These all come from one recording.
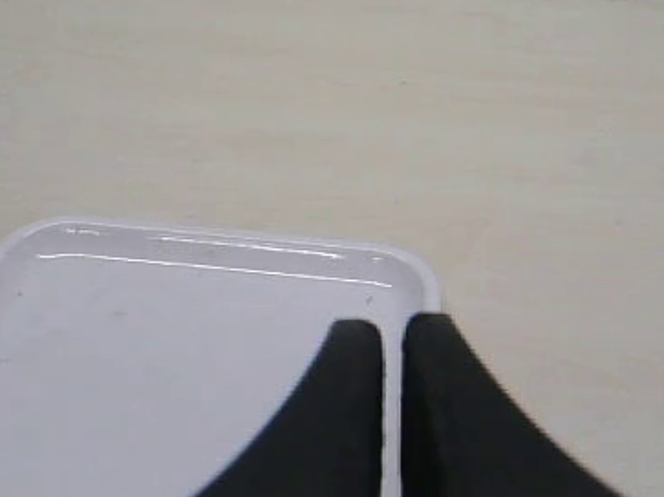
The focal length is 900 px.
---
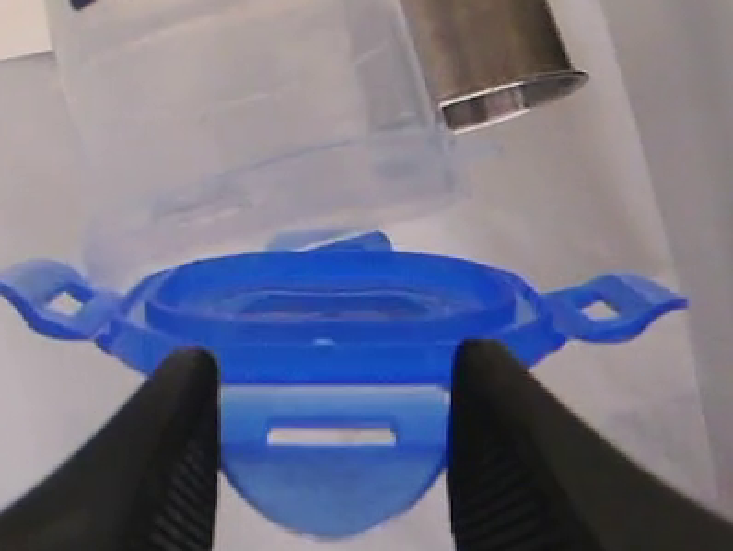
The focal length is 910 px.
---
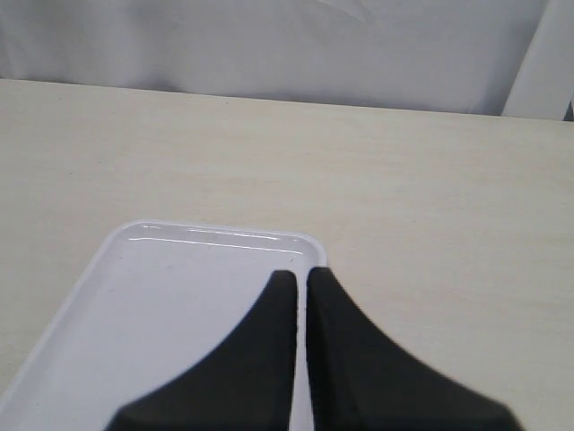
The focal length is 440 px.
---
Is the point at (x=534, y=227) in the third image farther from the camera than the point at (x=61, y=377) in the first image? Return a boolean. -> true
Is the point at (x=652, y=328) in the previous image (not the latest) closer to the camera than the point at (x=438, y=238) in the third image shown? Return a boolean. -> false
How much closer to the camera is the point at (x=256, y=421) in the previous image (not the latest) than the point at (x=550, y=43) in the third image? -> 50.5 cm
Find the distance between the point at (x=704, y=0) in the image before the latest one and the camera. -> 61.6 cm
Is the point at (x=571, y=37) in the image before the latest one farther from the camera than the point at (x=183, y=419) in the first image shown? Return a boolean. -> true
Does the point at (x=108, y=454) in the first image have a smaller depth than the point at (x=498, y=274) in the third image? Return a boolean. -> true
